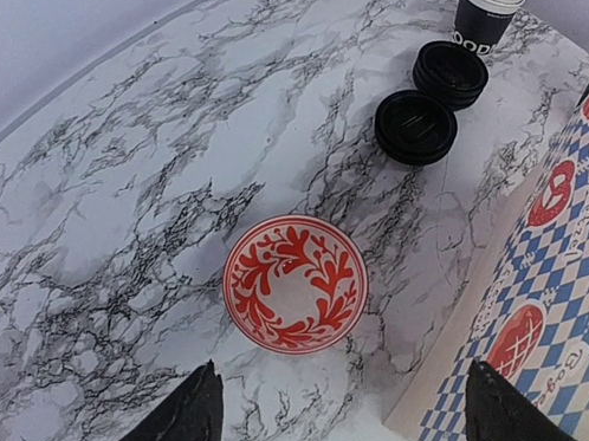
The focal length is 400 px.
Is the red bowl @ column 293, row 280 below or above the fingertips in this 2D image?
above
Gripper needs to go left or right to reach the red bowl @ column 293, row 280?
left
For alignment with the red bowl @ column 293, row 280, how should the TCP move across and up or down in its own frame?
left 1.7 inches / down 5.5 inches
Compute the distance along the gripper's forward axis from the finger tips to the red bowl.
8.5 inches
